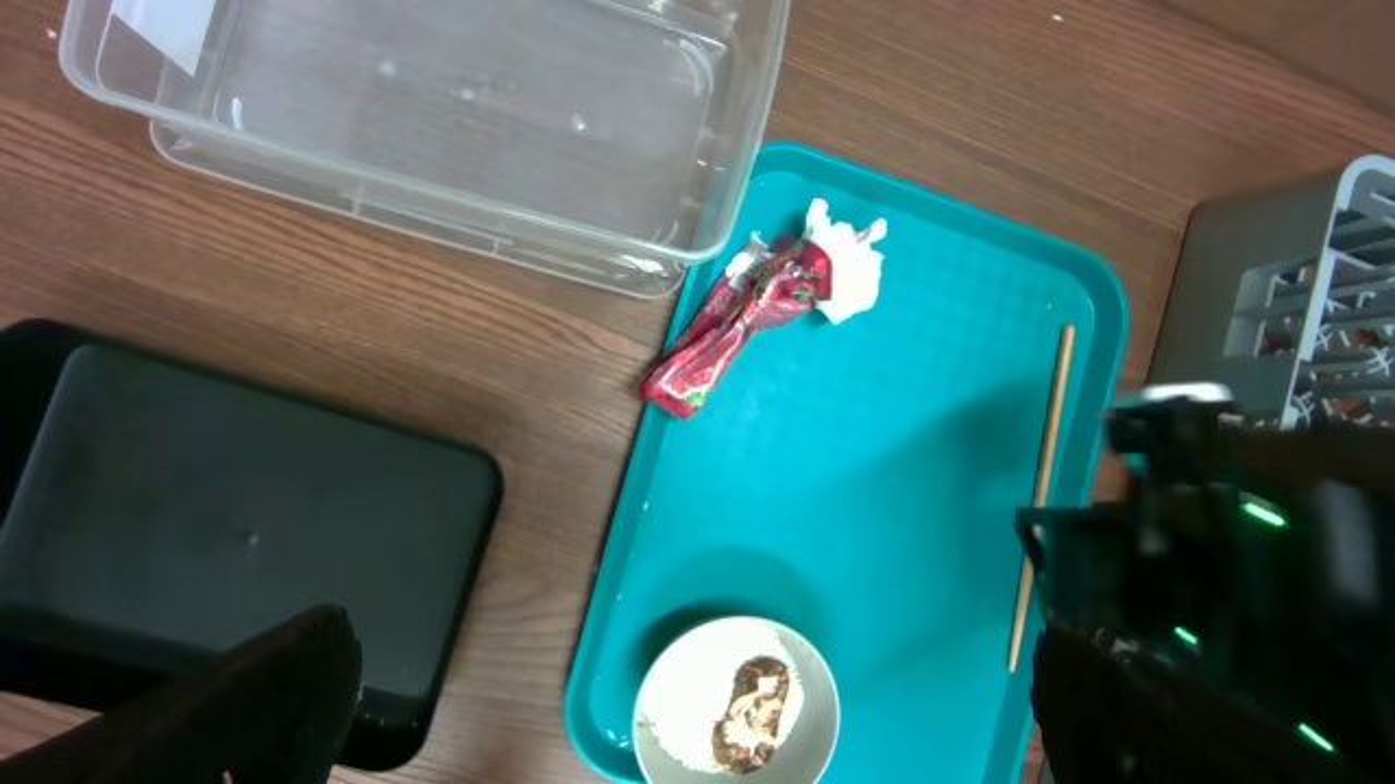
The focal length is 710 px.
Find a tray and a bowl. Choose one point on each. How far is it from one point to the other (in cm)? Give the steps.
Tray: pixel (820, 501), depth ≈ 46.4 cm
Bowl: pixel (689, 682), depth ≈ 42.9 cm
Difference in the image plane ≈ 13.5 cm
Depth difference = 46.4 − 42.9 = 3.5 cm
Straight-line distance = √(difference in the image plane² + depth difference²) = √(13.5² + 3.5²) = 13.9 cm
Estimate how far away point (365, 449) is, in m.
0.419
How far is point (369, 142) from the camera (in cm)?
43.0
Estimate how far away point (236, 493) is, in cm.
40.8
